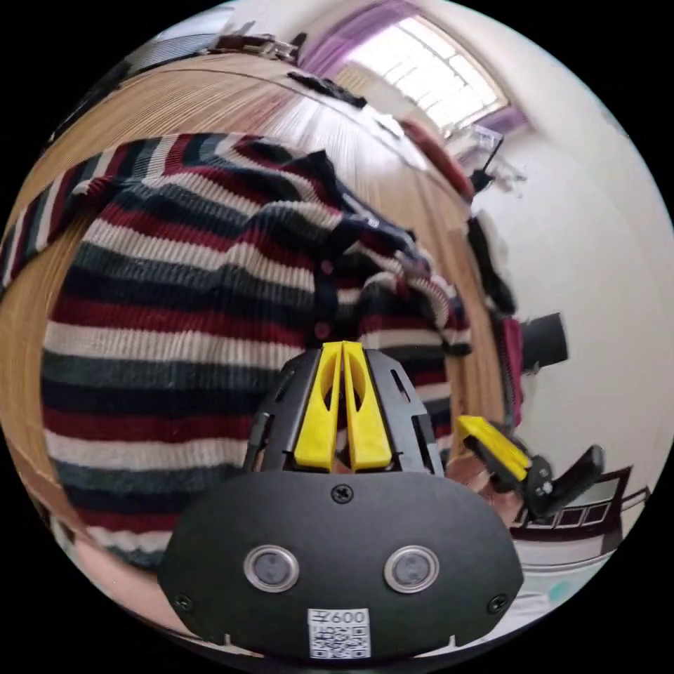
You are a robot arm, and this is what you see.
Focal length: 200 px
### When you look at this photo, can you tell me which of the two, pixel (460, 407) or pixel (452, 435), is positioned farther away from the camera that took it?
pixel (460, 407)

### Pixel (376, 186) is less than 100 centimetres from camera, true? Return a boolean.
True

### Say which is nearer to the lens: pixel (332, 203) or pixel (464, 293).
pixel (332, 203)

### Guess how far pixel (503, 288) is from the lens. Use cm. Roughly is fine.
65

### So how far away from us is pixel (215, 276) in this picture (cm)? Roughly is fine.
18

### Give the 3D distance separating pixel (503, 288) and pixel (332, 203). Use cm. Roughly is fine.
78

